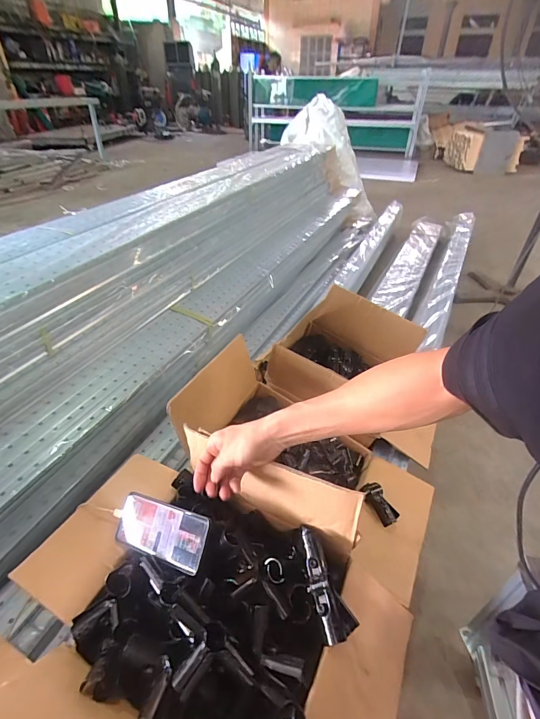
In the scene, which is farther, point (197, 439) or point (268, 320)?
point (268, 320)

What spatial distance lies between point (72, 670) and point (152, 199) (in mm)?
1288

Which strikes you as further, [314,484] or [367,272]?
[367,272]

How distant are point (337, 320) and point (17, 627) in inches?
38.90

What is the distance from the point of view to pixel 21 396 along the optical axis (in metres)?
0.798

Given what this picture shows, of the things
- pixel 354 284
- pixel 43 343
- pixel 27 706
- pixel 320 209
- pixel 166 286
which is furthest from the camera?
pixel 320 209

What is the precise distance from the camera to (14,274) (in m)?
0.815

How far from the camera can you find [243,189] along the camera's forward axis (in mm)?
1484

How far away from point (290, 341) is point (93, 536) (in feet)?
2.330

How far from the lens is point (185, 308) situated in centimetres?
121.5

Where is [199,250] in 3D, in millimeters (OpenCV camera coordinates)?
(-254, -398, 1314)

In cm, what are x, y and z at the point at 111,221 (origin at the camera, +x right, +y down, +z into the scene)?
(-48.5, -42.3, 110.1)

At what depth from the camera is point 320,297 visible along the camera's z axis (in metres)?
1.688

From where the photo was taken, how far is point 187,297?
1252 mm

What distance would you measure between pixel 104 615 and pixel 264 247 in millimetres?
1441

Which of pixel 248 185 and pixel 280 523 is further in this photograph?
pixel 248 185

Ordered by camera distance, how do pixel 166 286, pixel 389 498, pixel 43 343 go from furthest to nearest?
pixel 166 286, pixel 43 343, pixel 389 498

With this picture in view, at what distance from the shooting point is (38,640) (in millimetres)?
662

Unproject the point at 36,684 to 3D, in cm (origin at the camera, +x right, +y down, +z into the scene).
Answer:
(-26.4, 36.6, 41.1)

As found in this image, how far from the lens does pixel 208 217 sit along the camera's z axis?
1299 mm

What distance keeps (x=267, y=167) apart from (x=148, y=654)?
184.8 cm

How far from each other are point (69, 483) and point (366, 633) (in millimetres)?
665

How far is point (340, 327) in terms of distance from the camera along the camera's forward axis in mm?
1086
